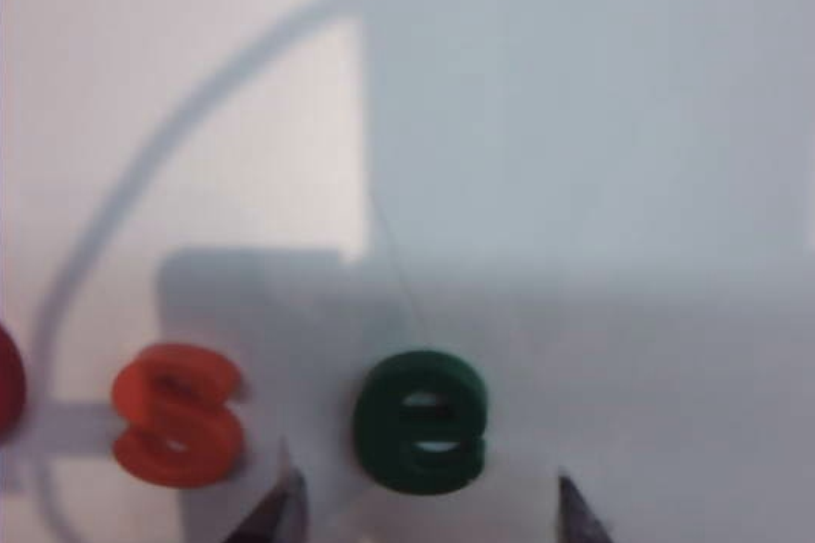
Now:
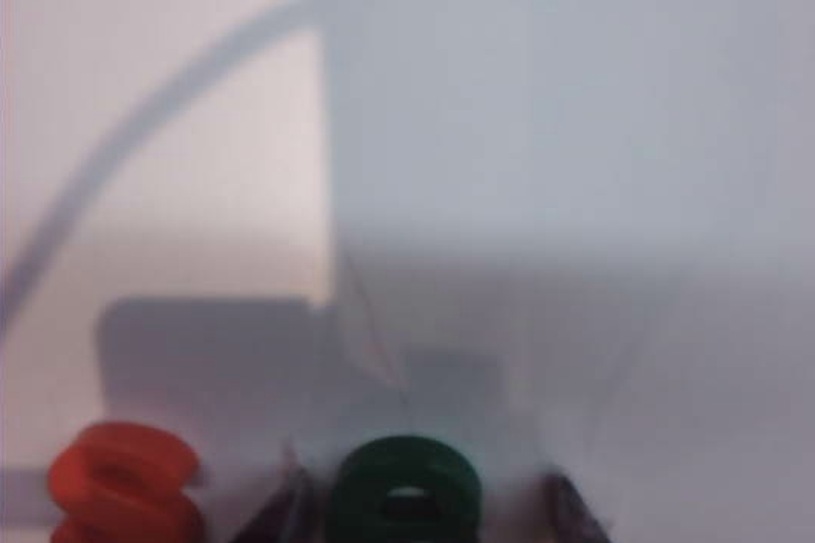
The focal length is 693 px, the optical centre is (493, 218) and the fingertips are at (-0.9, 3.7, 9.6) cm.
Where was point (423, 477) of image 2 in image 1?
[436, 381]
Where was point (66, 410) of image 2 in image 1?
[129, 333]
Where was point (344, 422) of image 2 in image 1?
[370, 343]
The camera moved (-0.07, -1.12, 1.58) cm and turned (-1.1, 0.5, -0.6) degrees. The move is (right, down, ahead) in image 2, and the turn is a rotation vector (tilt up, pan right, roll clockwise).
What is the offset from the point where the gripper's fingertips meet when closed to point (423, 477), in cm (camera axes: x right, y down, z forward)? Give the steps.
Match in image 1: (436, 381)
Lens distortion: small
With the camera's turn undone = (436, 381) rotated by (1.1, -0.5, 0.6) degrees = (429, 367)
Shift in y = 367 - 477 = -110 px
Pixels from centre = 367 - 218 = 149 px
Depth = (focal length × move down - pixels from centre × move ahead) / shift = (693 × (-1.12) - 149 × 1.58) / (-110) = (-776.16 - 235.42) / (-110) = -1011.58 / (-110) = 9.2 cm
Right of the camera = (x - centre x) × depth / focal length = (423 - 493) × 9.2 / 693 = -0.9 cm
Down from the camera = (y - centre y) × depth / focal length = (477 - 218) × 9.2 / 693 = 3.4 cm
Offset = (right, down, depth) - fingertips = (-0.9, 3.4, 9.2) - (-0.9, 3.7, 9.6) = (0.0, -0.3, -0.4) cm
Would the fingertips close on that exact spot? yes
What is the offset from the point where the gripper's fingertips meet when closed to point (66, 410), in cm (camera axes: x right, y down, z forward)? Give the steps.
Match in image 1: (129, 333)
Lens distortion: small
With the camera's turn undone = (129, 333) rotated by (1.1, -0.5, 0.6) degrees = (121, 316)
Shift in y = 316 - 410 = -94 px
Pixels from centre = 316 - 218 = 98 px
Depth = (focal length × move down - pixels from centre × move ahead) / shift = (693 × (-1.12) - 98 × 1.58) / (-94) = (-776.16 - 154.84) / (-94) = -931 / (-94) = 9.9 cm
Right of the camera = (x - centre x) × depth / focal length = (66 - 493) × 9.9 / 693 = -6.1 cm
Down from the camera = (y - centre y) × depth / focal length = (410 - 218) × 9.9 / 693 = 2.7 cm
Offset = (right, down, depth) - fingertips = (-6.1, 2.7, 9.9) - (-0.9, 3.7, 9.6) = (-5.2, -1.0, 0.3) cm
Would the fingertips close on that exact spot? no
